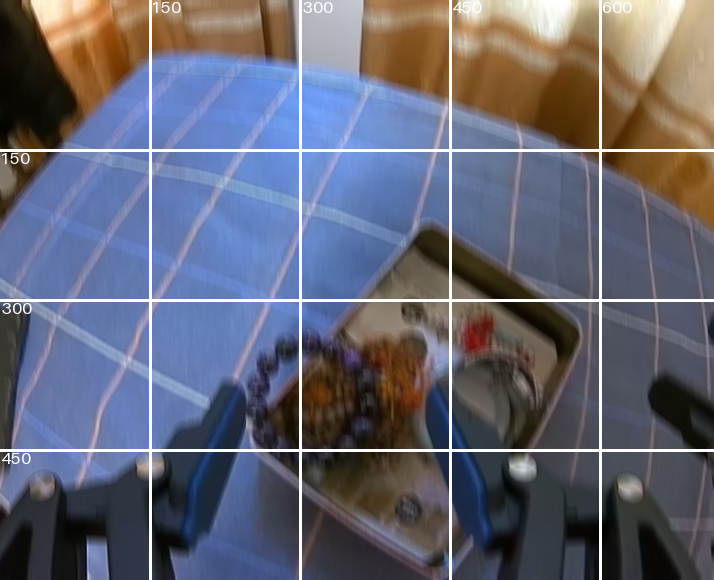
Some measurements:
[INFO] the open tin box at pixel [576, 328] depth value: 253 mm.
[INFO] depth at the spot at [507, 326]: 292 mm.
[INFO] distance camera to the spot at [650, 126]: 568 mm.
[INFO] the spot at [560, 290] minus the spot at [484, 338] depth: 44 mm.
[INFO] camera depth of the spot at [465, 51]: 561 mm.
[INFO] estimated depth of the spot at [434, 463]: 249 mm.
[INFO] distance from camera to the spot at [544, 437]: 259 mm.
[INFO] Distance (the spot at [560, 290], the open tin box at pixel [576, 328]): 71 mm.
